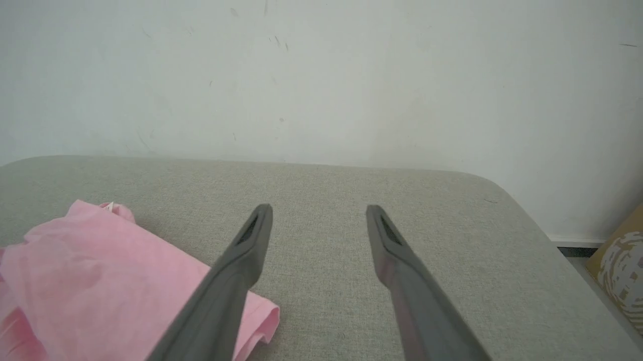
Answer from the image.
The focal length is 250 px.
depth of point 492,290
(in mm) 256
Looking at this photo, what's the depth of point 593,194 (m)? 0.604
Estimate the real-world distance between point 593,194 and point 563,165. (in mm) 144
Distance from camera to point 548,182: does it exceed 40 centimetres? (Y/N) Y
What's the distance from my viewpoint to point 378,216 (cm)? 9.9
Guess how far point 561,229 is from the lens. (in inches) 26.7
